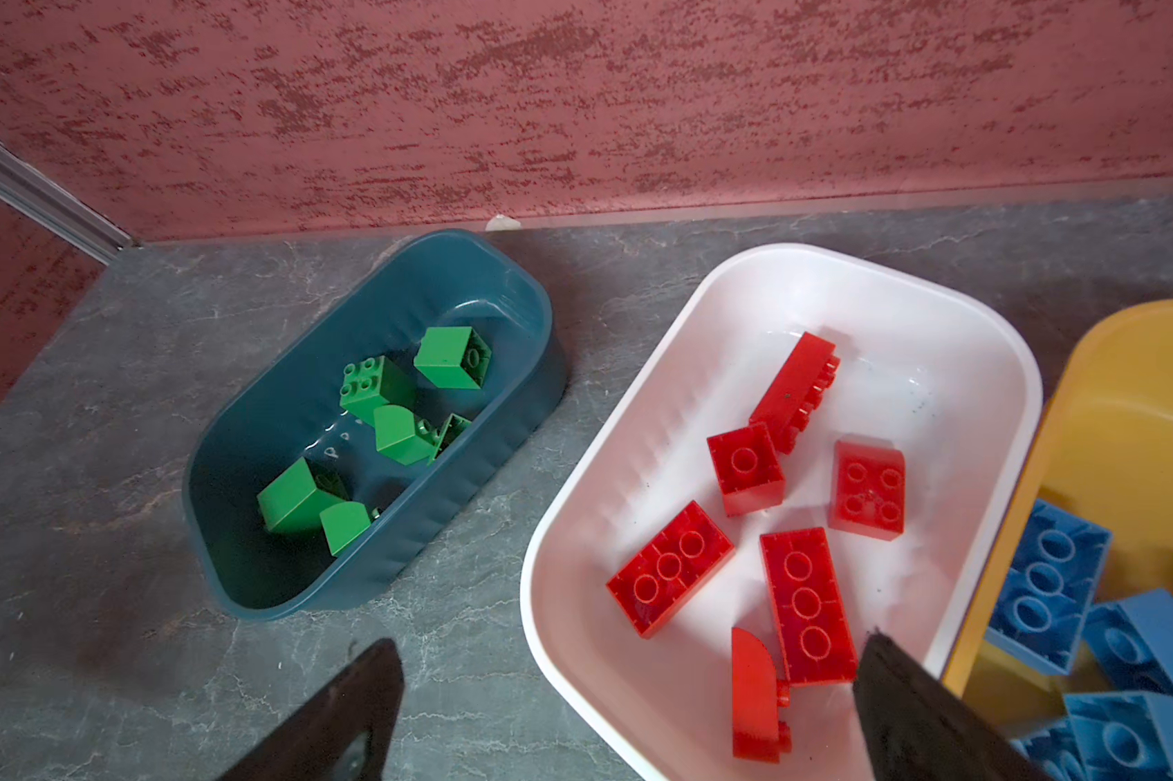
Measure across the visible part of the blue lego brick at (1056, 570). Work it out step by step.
Actual span ≈ 6.8 cm
Endpoints: (1023, 662), (1077, 516)
Span in the image = sqrt((1077 - 1023)^2 + (662 - 516)^2) = 156 px
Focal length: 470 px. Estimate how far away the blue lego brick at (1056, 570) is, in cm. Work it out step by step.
Distance from the camera = focal length * actual span / span in the image = 470 * 6.8 / 156 = 20.5 cm
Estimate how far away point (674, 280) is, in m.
0.357
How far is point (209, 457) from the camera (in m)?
0.310
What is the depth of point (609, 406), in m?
0.323
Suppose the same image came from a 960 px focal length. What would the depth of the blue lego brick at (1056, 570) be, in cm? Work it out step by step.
Distance from the camera = focal length * actual span / span in the image = 960 * 6.8 / 156 = 41.8 cm
